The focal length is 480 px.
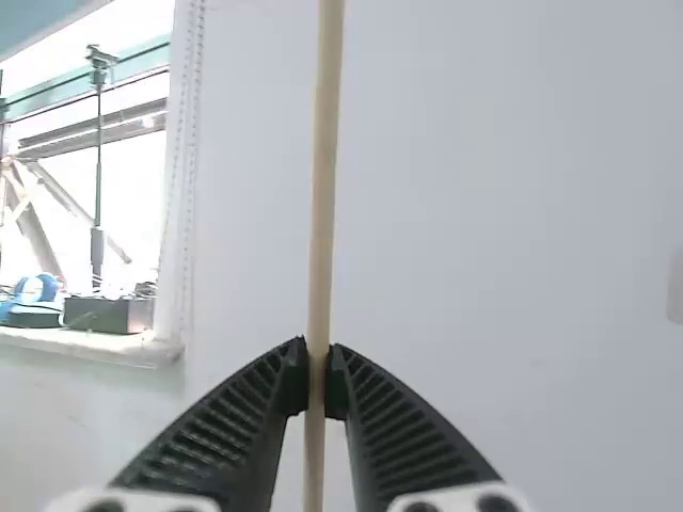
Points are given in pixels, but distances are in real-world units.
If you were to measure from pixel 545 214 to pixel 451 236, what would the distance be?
90 mm

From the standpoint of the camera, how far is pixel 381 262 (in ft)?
1.72

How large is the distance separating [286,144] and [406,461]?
55.9 cm

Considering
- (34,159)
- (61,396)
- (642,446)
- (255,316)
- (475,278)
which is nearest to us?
(642,446)

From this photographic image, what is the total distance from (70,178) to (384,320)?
89.5cm

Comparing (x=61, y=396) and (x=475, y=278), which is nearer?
(x=475, y=278)

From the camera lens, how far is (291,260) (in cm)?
59.1

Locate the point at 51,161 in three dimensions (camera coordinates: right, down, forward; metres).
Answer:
(-0.713, -0.227, 1.149)

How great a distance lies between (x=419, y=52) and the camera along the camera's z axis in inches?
20.27

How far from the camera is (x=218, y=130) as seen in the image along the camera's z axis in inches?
26.60

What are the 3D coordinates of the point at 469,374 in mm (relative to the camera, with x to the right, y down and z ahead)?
(113, 114, 463)

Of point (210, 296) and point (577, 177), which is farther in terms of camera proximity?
point (210, 296)

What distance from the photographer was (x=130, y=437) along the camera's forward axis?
73.7 cm

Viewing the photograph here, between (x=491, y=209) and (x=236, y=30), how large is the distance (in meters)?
0.45

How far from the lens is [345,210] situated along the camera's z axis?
55.4 cm

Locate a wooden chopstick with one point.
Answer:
(322,160)

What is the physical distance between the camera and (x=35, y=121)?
1.22 metres

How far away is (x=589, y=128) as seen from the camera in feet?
1.38
